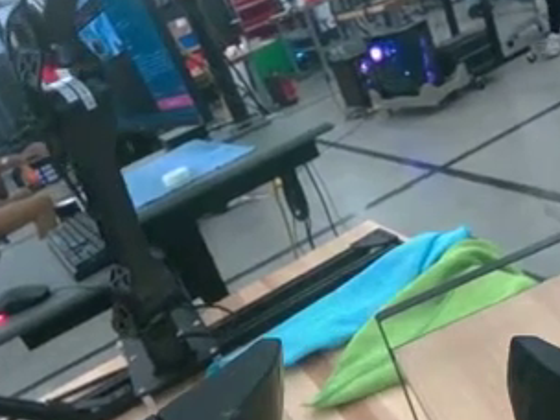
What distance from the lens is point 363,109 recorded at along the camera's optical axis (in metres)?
5.864

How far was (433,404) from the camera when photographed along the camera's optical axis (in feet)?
1.245

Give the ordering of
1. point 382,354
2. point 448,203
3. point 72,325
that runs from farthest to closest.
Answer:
1. point 448,203
2. point 72,325
3. point 382,354

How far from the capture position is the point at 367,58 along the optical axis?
560.6 cm

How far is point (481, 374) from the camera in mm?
386

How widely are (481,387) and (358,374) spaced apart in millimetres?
307

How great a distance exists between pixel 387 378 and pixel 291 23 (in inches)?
216.33

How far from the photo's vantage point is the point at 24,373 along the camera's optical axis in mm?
3269

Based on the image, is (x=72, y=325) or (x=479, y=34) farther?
(x=479, y=34)

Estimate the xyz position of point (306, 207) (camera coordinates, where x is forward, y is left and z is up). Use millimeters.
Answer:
(1713, -81, 5)

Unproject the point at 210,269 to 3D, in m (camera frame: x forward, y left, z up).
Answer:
(1.233, 0.136, -0.124)

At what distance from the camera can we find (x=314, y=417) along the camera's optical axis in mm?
648

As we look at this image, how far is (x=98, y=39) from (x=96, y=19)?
0.051m

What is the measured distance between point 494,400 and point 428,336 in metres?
0.093

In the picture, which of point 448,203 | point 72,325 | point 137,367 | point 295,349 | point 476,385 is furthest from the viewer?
point 448,203

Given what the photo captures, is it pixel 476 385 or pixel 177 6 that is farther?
pixel 177 6

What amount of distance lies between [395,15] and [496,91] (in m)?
1.348

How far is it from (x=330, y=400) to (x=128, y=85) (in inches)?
33.73

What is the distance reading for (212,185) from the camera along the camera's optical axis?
1.210 m

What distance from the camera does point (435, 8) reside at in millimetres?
5430

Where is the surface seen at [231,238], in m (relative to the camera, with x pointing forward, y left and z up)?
(4.090, 0.315, -0.199)

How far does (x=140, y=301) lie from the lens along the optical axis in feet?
2.572

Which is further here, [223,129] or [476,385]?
[223,129]
